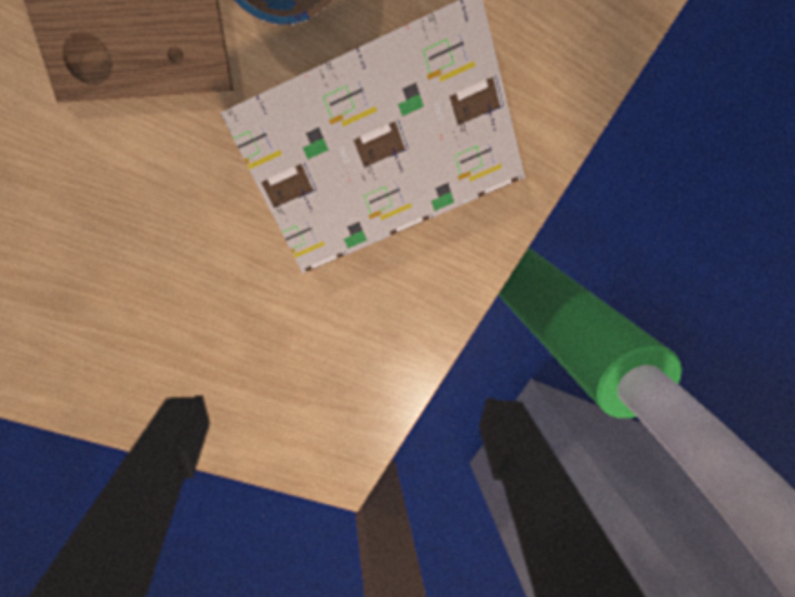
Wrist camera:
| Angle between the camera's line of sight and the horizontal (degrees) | 64 |
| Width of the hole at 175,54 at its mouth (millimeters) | 11 |
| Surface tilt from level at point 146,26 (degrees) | 0 |
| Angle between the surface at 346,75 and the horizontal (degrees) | 0 |
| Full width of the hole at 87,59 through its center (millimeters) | 32 |
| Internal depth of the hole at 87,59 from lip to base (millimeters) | 8 |
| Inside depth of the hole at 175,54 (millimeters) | 5 |
